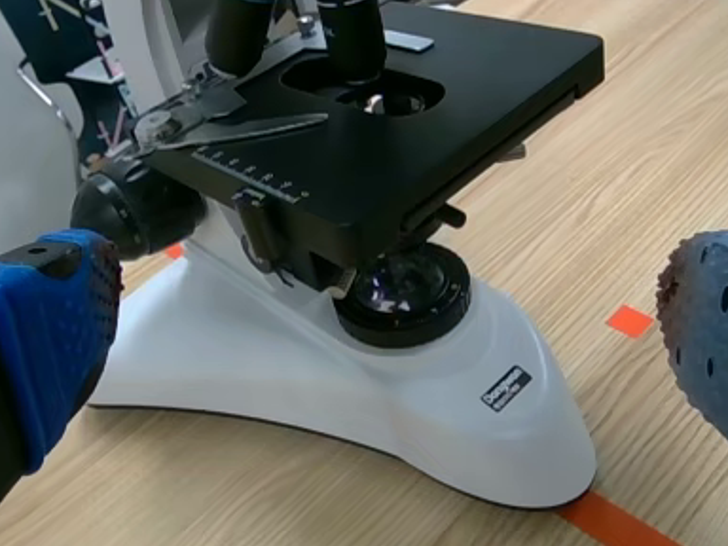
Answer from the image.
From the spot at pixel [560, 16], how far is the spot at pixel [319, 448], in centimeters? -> 55.2 centimeters.
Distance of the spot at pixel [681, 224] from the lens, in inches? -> 18.8 inches.
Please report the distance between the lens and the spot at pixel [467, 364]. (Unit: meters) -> 0.335 meters.
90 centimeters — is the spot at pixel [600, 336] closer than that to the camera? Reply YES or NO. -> YES.
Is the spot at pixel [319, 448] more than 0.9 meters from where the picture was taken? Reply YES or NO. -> NO.
